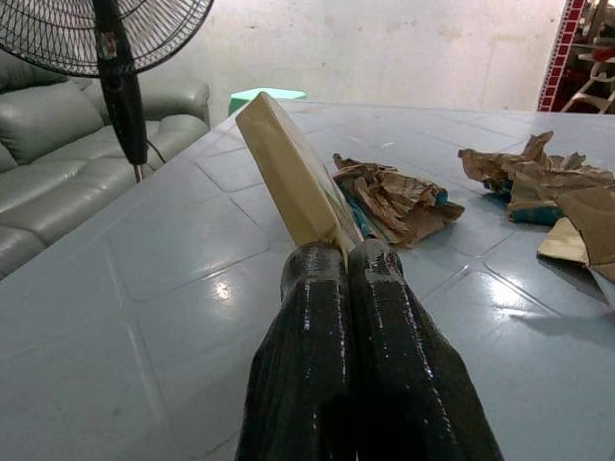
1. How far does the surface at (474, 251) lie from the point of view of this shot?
11.8 inches.
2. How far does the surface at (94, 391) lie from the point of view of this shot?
7.3 inches.
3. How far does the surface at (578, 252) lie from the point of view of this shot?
10.9 inches.
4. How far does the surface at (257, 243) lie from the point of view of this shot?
12.1 inches.
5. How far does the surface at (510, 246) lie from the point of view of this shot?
12.1 inches.
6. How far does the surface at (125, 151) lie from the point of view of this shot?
31.1 inches.
